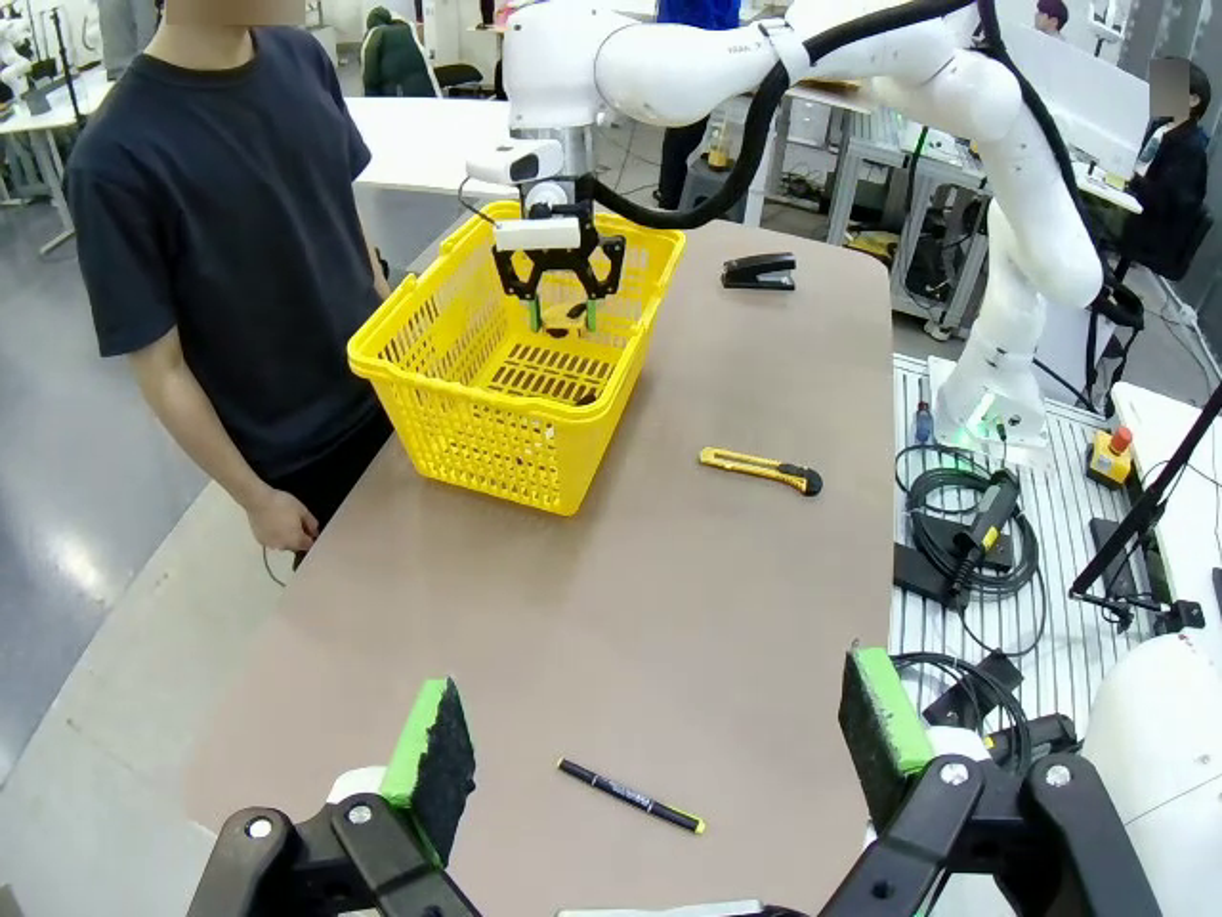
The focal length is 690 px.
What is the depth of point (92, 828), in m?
1.141
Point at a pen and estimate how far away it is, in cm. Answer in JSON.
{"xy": [631, 795], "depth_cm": 52.6}
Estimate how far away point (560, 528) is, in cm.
72.1
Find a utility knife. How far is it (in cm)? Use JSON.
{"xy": [760, 469], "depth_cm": 77.9}
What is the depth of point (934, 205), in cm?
269.7
